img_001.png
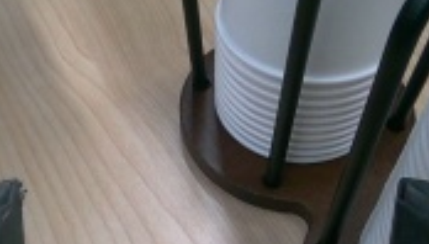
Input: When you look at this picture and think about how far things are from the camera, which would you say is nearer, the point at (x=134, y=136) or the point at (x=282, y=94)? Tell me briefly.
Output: That's the point at (x=282, y=94).
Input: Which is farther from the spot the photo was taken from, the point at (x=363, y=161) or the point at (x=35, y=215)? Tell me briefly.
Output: The more distant is the point at (x=35, y=215).
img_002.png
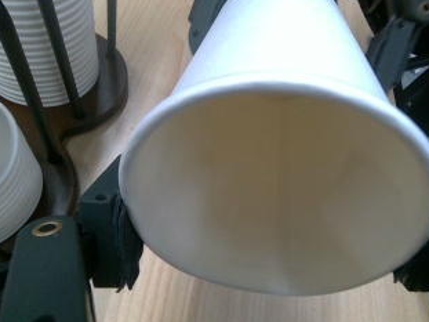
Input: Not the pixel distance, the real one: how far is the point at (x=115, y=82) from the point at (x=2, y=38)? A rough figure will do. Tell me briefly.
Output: Around 13 cm, point to point.
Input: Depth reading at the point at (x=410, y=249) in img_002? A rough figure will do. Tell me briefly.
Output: Roughly 7 cm.
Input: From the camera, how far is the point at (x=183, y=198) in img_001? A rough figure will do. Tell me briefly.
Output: Its depth is about 24 cm.
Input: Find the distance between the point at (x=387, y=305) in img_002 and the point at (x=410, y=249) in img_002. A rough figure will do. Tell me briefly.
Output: Looks like 19 cm.
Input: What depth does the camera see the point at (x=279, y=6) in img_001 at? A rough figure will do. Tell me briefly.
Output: About 19 cm.
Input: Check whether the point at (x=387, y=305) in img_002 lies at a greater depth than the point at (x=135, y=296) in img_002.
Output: Yep
